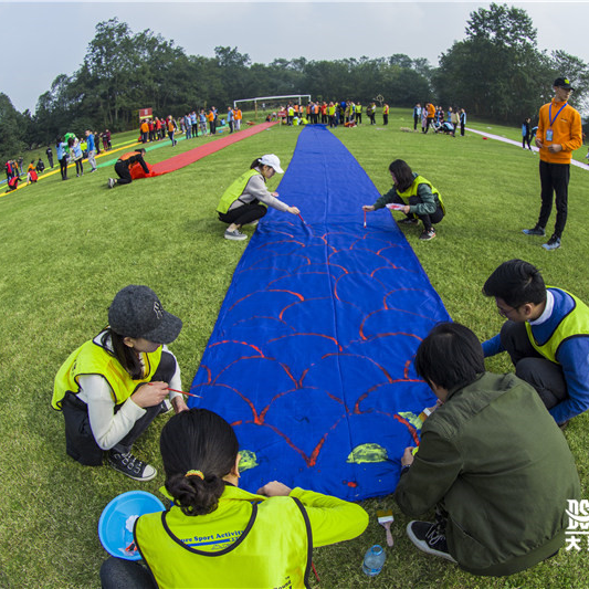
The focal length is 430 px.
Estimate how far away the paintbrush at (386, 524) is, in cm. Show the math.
Edges: (384, 509), (390, 547)
Actual size across the line of sight: about 18.5 cm
Size in pixels = sqrt((390 - 384)^2 + (547 - 509)^2) = 38 px
Distance = focal length * actual size / size in pixels = 430 * 18.5 / 38 = 209.3 cm
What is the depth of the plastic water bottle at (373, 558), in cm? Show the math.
Edges: (379, 545), (367, 576)
Actual size across the line of sight: about 15.4 cm
Size in pixels = sqrt((379 - 367)^2 + (576 - 545)^2) = 33 px
Distance = focal length * actual size / size in pixels = 430 * 15.4 / 33 = 200.7 cm
